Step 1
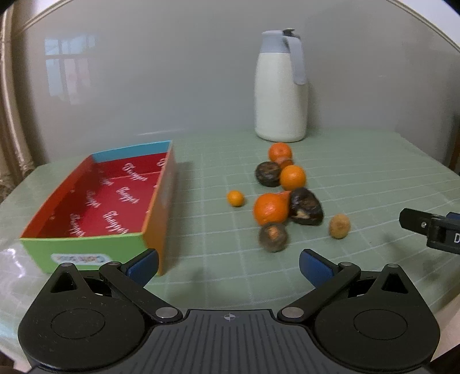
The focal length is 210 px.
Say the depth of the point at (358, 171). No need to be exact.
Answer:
34 cm from the camera.
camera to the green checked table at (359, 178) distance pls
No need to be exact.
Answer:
I'd say 32 cm.
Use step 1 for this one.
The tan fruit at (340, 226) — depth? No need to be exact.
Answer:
Roughly 21 cm from the viewpoint.
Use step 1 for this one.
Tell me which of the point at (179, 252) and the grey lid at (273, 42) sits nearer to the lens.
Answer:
the point at (179, 252)
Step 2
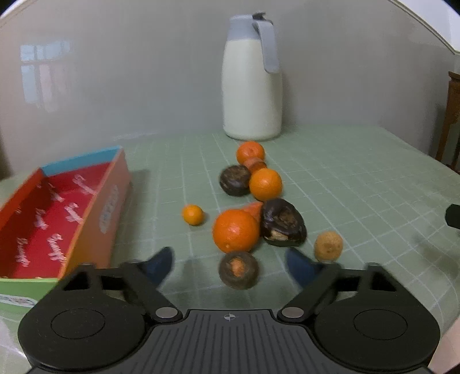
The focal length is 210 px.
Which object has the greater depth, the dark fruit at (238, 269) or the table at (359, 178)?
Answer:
The farther one is the table.
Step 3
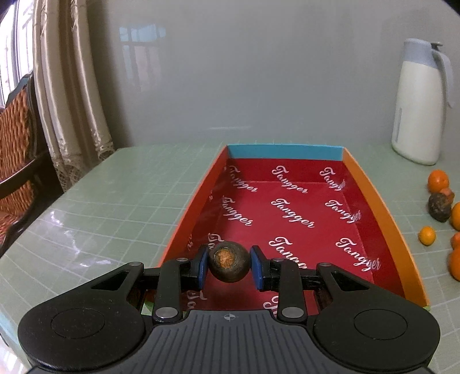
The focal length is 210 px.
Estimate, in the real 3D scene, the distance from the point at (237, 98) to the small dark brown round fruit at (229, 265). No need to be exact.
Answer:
Close to 42 cm.
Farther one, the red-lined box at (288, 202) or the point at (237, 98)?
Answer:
The point at (237, 98) is further.
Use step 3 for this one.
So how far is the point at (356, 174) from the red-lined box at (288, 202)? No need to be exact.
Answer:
It comes to 9 cm.
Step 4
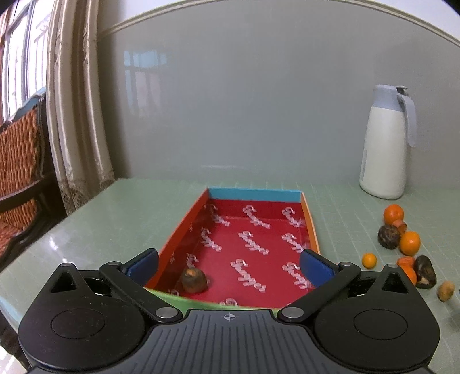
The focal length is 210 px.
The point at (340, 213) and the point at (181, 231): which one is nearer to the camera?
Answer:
Should be the point at (181, 231).
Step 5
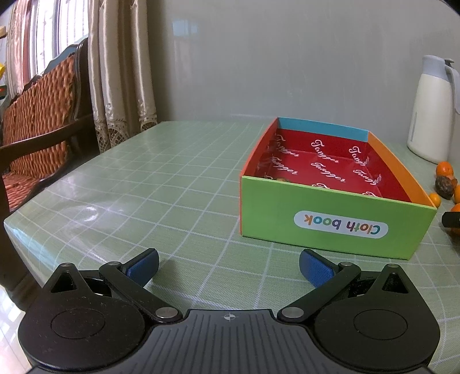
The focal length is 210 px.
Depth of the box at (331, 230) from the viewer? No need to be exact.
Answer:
The camera is 14 cm from the box at (331, 230).
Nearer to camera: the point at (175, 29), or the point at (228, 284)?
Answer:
The nearer one is the point at (228, 284).
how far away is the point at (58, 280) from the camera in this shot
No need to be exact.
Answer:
I'd say 6 cm.
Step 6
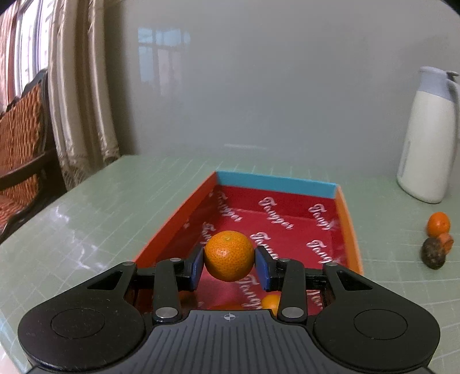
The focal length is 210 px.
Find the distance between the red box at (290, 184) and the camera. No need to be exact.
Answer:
Roughly 26 cm from the viewpoint.
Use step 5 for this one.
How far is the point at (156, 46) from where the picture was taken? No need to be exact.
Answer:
Depth: 52 cm.
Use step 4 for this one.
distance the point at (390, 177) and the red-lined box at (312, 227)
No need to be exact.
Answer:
Around 30 cm.
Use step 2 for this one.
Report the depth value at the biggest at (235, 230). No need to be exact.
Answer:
16 cm or so.
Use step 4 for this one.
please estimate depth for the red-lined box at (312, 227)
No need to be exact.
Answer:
Its depth is about 24 cm.
